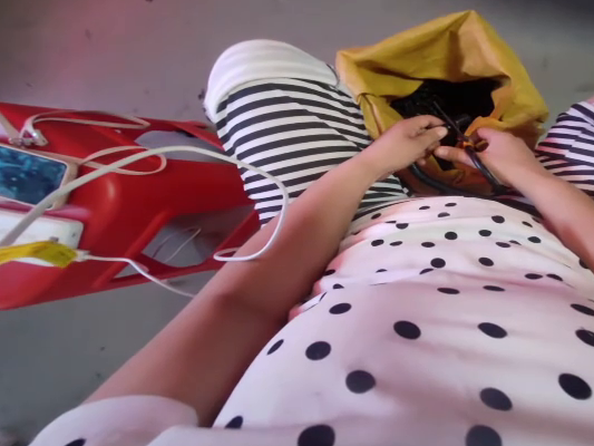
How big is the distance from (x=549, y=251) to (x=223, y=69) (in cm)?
41.9

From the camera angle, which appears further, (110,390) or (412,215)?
(412,215)

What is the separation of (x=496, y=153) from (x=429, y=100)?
43.3 centimetres

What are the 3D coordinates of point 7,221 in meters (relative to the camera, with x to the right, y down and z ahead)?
(-0.306, -0.011, 0.513)

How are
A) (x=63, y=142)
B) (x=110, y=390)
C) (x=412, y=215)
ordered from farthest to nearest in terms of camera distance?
(x=63, y=142)
(x=412, y=215)
(x=110, y=390)

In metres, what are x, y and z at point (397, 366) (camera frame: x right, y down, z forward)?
(0.044, 0.081, 0.160)

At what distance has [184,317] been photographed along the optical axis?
297mm

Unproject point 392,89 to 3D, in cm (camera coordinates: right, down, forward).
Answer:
(18.3, -35.3, 65.0)

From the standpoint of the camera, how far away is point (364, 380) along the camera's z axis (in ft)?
0.522

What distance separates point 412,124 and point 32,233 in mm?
454

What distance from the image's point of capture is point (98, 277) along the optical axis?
62.2 centimetres

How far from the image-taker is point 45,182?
50.2cm

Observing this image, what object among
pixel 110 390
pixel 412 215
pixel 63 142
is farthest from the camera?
pixel 63 142

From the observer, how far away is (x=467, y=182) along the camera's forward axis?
58.0 cm

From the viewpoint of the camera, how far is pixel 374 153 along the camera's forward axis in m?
0.379

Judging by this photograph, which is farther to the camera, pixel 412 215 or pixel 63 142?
pixel 63 142

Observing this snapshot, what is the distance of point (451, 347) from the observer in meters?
0.161

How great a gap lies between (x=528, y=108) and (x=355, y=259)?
1.650 ft

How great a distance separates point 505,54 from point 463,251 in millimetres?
512

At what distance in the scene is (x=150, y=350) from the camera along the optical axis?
0.896 ft

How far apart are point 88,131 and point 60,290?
0.277 metres

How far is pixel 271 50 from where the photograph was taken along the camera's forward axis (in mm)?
385
